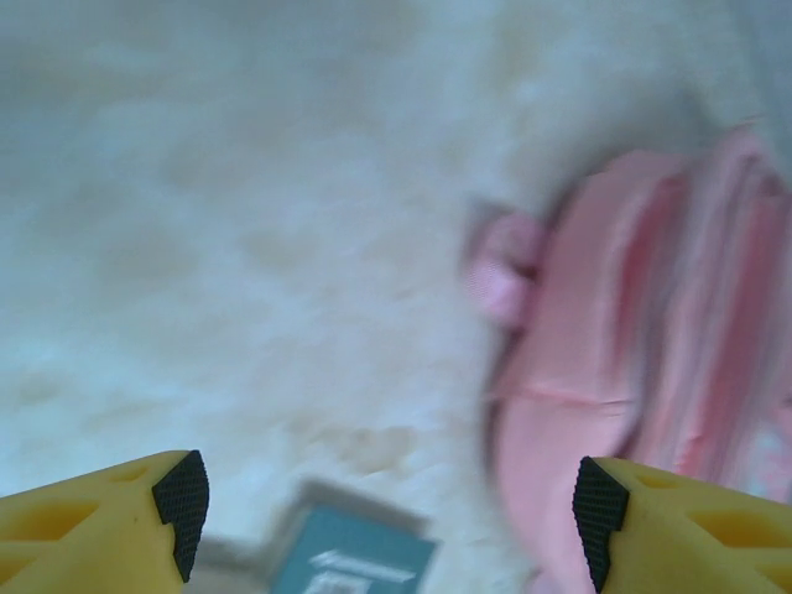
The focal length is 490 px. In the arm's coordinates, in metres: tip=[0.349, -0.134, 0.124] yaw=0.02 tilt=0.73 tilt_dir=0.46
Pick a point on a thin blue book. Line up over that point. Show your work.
Thin blue book: pixel (342, 553)
Going straight down, the gripper lands at: (201, 353)
Gap right in the picture ≈ 0.055 m
Gap up in the picture ≈ -0.102 m
Picture right, in the arm's axes = (cos(yaw), sin(yaw)) = (cos(0.02), sin(0.02)) = (1.000, 0.020)
Picture up, in the arm's axes = (-sin(yaw), cos(yaw)) = (-0.020, 1.000)
Move = gap right × picture right + gap up × picture up = 0.055 × (1.000, 0.020) + (-0.102) × (-0.020, 1.000) = (0.057, -0.101) m
Target = tip + move = (0.349, -0.134) + (0.057, -0.101) = (0.406, -0.235) m
Distance to move = √(0.057² + (-0.101)²) = 0.116 m
Lined up to begin with (within 0.02 m)? 0.116 ≥ 0.02, so no
